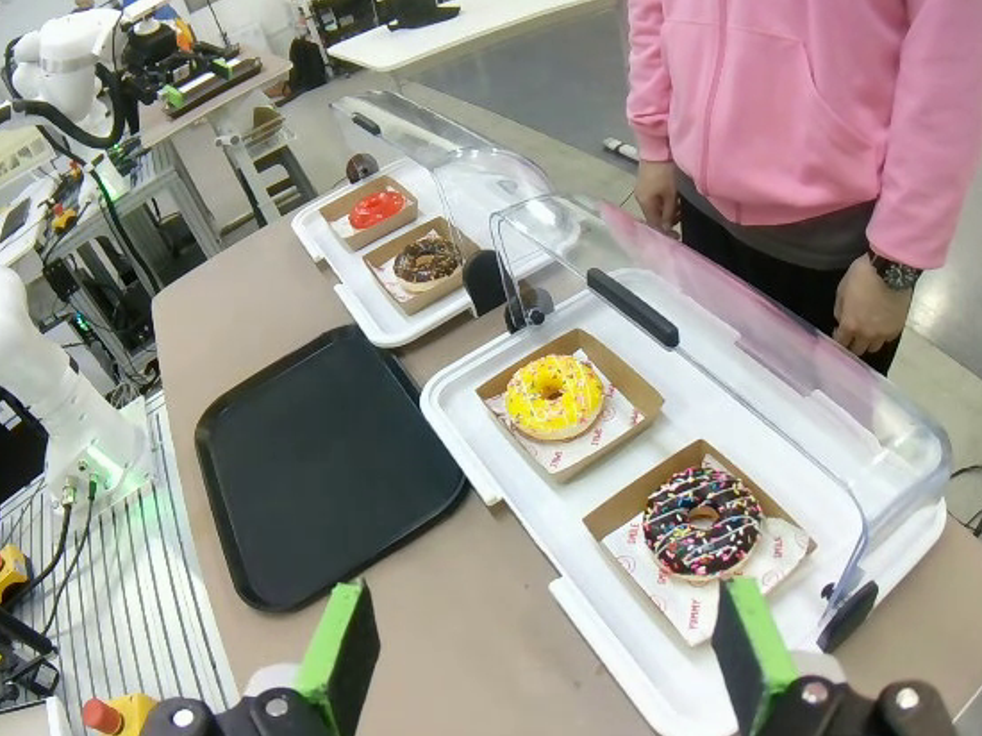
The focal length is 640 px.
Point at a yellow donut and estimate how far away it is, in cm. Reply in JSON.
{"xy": [552, 401], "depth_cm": 61.6}
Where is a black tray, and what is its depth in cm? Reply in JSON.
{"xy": [327, 470], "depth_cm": 65.7}
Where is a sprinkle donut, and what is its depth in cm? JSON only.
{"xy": [704, 515], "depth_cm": 47.7}
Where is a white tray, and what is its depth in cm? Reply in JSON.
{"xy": [672, 681], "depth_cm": 43.1}
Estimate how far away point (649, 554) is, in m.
0.495
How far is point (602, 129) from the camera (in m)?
2.765
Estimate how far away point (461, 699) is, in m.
0.467
